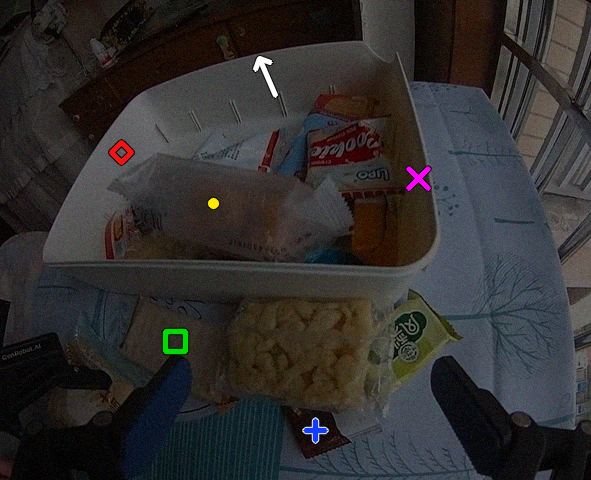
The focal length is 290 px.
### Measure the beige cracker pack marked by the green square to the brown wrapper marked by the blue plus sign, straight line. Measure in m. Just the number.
0.123

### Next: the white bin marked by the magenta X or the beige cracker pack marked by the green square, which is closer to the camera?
white bin

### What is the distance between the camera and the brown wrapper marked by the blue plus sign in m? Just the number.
0.149

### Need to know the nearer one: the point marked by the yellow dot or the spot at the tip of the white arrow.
point marked by the yellow dot

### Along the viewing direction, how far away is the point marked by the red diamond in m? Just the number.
0.287

